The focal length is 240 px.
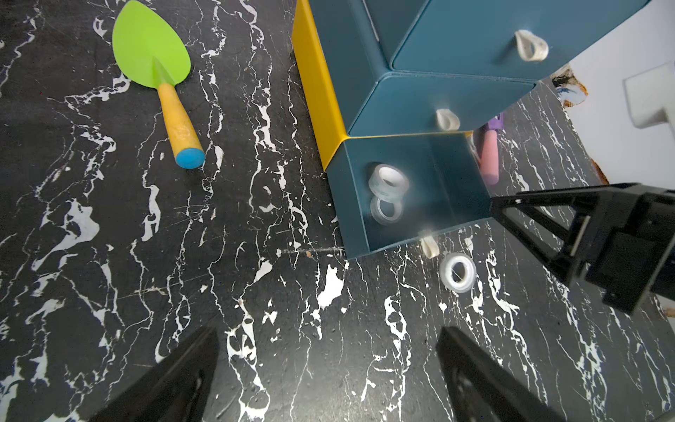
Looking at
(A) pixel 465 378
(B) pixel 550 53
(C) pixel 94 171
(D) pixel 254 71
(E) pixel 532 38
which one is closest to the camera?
(A) pixel 465 378

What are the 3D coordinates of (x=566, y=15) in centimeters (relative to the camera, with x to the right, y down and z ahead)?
(16.0, -12.0, 15.9)

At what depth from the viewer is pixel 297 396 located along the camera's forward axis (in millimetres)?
215

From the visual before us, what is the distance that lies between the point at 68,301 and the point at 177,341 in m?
0.09

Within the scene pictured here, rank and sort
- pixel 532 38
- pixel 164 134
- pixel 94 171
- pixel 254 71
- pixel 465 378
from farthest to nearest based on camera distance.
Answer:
pixel 254 71 > pixel 164 134 > pixel 94 171 > pixel 532 38 > pixel 465 378

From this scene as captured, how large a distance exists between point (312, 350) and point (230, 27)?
0.39m

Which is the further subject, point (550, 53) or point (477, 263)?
point (477, 263)

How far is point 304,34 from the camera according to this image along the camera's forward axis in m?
0.29

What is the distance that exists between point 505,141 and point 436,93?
1.123 ft

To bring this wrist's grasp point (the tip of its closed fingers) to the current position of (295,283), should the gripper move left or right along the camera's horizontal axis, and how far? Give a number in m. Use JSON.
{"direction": "left", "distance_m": 0.036}

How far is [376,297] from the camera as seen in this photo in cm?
26.7

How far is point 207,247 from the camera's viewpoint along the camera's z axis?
0.23m

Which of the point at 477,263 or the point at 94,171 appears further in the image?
the point at 477,263

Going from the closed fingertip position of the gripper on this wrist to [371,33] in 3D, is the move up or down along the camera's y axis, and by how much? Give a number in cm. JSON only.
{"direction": "up", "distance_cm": 16.9}

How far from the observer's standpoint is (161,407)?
6.8cm

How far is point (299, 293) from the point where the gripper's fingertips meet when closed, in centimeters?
15.5

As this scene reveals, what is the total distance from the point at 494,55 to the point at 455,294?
0.815ft

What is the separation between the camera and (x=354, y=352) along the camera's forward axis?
0.24 metres

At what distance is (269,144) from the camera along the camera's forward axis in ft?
0.94

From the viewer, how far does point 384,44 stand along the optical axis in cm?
16.0

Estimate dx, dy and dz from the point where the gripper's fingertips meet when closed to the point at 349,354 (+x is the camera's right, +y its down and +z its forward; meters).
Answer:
(0.020, 0.090, 0.144)

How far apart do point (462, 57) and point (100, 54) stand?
361 mm

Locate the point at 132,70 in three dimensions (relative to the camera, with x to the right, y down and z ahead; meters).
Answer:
(-0.215, -0.139, 0.257)

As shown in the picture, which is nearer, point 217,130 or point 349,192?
point 349,192

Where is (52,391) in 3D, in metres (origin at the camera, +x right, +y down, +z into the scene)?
(-0.201, 0.126, 0.170)

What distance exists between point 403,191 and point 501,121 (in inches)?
12.71

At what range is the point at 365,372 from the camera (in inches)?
9.40
